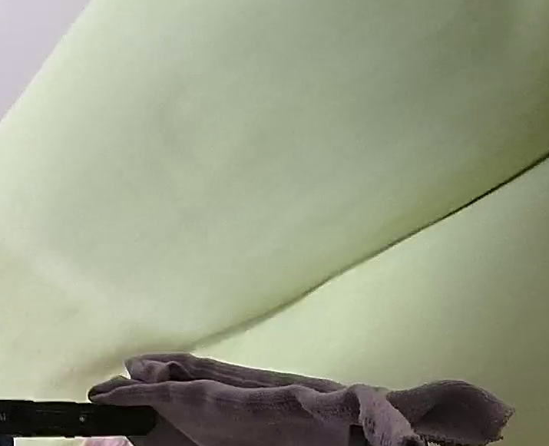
Query: Distance of point (54,169) from the lens?
Result: Somewhere near 26.7 inches.
Query: What's the range from the camera to point (524,445)?
Result: The depth is 13.1 inches.
Query: Distance of point (55,132) relative to point (414,302)?
Result: It comes to 17.9 inches.
Query: Let me know the depth of point (55,132).
Result: 25.5 inches, roughly.
Query: Please compare point (17,152) and point (453,221) and say which is nearer to the camera.
Result: Point (453,221) is nearer the lens.
